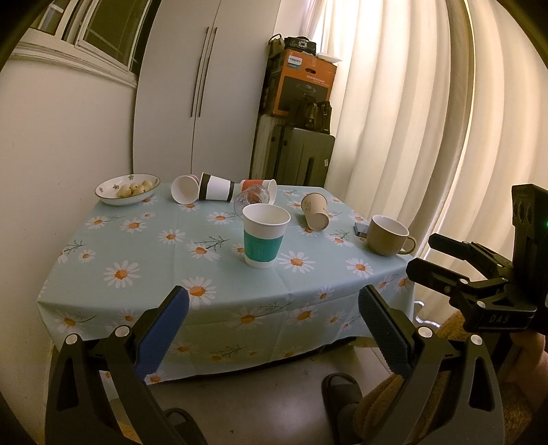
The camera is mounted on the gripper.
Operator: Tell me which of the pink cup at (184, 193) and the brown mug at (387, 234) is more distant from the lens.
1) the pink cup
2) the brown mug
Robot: 1)
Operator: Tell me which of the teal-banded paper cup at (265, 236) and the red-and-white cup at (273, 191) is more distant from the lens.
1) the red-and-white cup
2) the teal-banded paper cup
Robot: 1)
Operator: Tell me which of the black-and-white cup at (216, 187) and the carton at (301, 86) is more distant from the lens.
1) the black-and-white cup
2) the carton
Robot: 2)
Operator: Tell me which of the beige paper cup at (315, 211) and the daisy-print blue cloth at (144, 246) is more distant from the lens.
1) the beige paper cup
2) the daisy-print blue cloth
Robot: 1)
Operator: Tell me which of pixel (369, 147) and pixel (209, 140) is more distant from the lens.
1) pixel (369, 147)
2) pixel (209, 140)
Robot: 2)
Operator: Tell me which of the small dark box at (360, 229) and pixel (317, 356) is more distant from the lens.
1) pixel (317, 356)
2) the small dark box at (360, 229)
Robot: 1)
